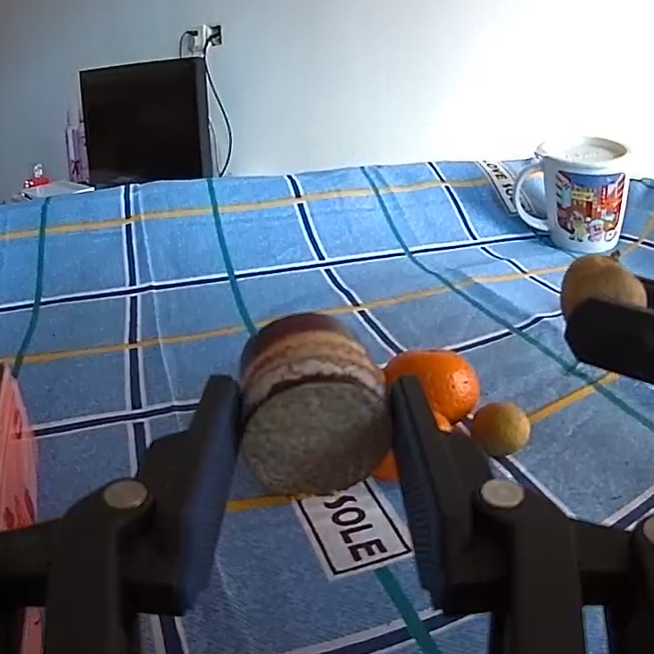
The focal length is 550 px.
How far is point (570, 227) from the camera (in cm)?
48.3
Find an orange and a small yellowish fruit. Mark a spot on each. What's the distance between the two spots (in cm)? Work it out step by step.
Orange: at (451, 381), depth ≈ 23.7 cm
Small yellowish fruit: at (500, 425), depth ≈ 22.6 cm
Offset in the image plane ≈ 2.9 cm
Depth offset = 23.7 − 22.6 = 1.1 cm
Total distance = √(offset in the image plane² + depth offset²) = √(2.9² + 1.1²) = 3.1 cm
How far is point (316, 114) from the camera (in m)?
1.582
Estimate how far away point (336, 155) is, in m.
1.578
